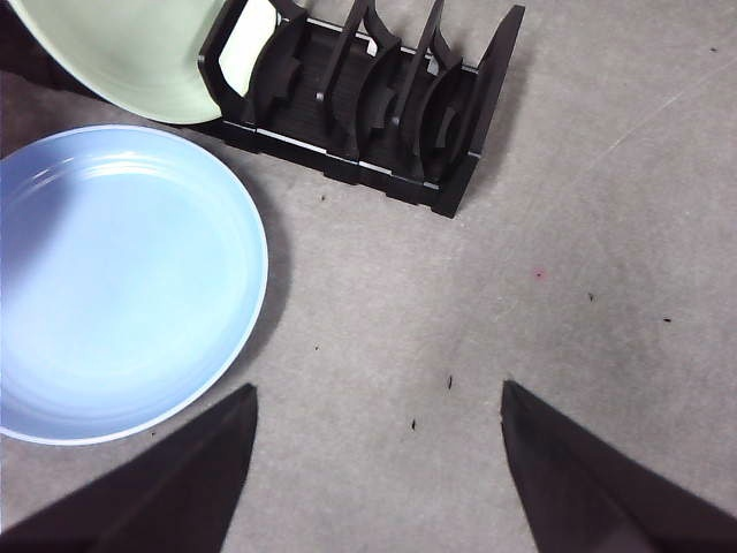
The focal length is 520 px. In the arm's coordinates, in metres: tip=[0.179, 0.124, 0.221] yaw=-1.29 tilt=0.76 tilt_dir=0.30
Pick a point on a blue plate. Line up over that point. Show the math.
Blue plate: pixel (134, 242)
Going straight down, the gripper lands at: (380, 453)
Gap right in the picture ≈ -0.162 m
Gap up in the picture ≈ 0.127 m
Picture right, in the arm's axes = (cos(yaw), sin(yaw)) = (cos(-1.29), sin(-1.29)) = (0.277, -0.961)
Picture up, in the arm's axes = (-sin(yaw), cos(yaw)) = (0.961, 0.277)
Move = gap right · picture right + gap up · picture up = -0.162 · (0.277, -0.961) + 0.127 · (0.961, 0.277) = (0.077, 0.191) m
New position = tip + move = (0.179, 0.124) + (0.077, 0.191) = (0.256, 0.315) m
Length of the move = √(0.077² + 0.191²) = 0.206 m
Lined up already (within 0.02 m)? 0.206 ≥ 0.02, so no
